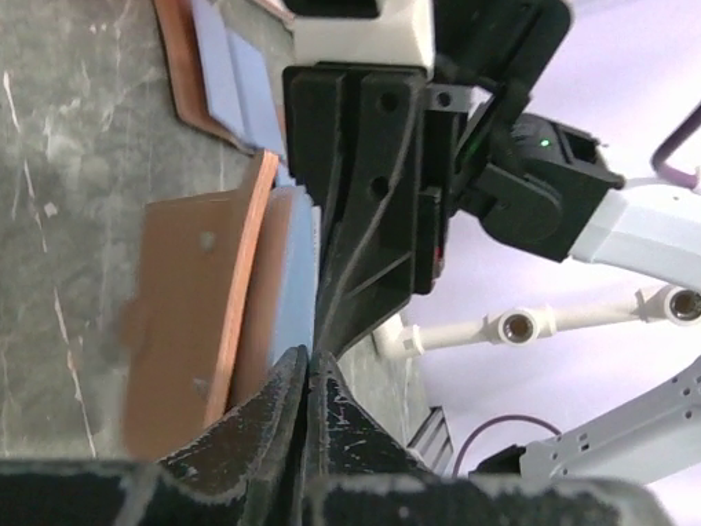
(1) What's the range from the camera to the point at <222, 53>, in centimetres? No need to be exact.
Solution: 43 centimetres
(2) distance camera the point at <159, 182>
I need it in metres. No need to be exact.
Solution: 0.35 metres
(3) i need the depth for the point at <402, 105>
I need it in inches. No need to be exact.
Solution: 9 inches
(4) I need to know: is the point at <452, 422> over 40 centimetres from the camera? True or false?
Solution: true
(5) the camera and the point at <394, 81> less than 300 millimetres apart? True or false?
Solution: true
